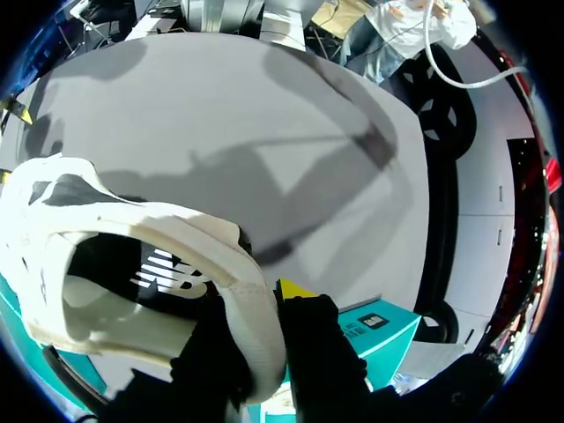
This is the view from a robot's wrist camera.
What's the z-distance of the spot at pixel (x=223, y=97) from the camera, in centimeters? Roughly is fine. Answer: 28 cm
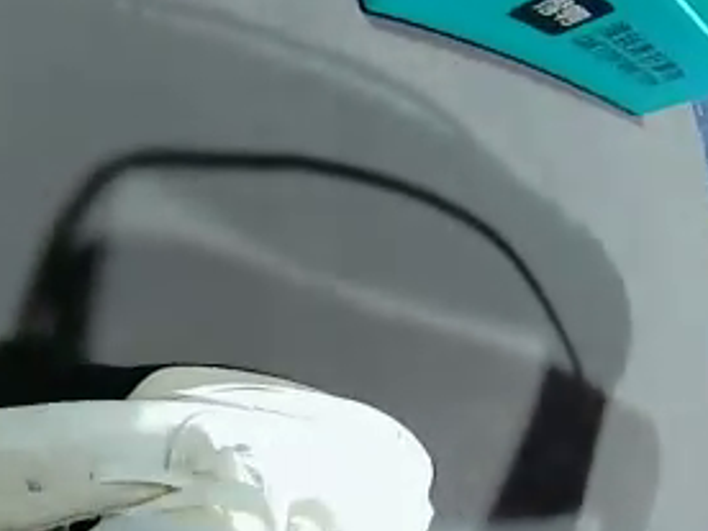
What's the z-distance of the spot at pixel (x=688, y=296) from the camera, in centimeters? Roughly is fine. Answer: 53 cm
